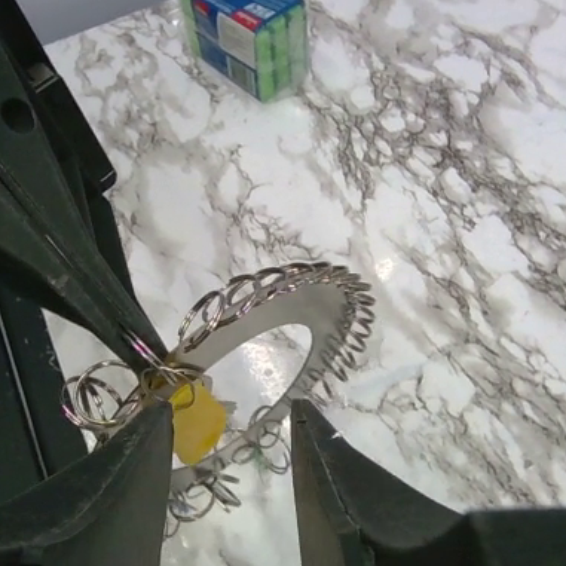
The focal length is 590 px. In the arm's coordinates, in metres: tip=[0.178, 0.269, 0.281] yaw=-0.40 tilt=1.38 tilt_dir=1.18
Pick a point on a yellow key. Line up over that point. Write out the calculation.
Yellow key: pixel (198, 413)
Spot straight below the gripper: (272, 562)
Offset right in the picture ≈ -0.016 m
Offset up in the picture ≈ 0.017 m
Picture right, in the arm's axes = (cos(yaw), sin(yaw)) = (cos(-0.40), sin(-0.40)) = (0.921, -0.389)
Picture up, in the arm's axes = (-sin(yaw), cos(yaw)) = (0.389, 0.921)
Move = offset right × picture right + offset up × picture up = -0.016 × (0.921, -0.389) + 0.017 × (0.389, 0.921) = (-0.008, 0.022) m
New position = tip + move = (0.178, 0.269) + (-0.008, 0.022) = (0.170, 0.291) m
Length of the move = √((-0.008)² + 0.022²) = 0.023 m
Already lined up (within 0.02 m)? 0.023 ≥ 0.02, so no
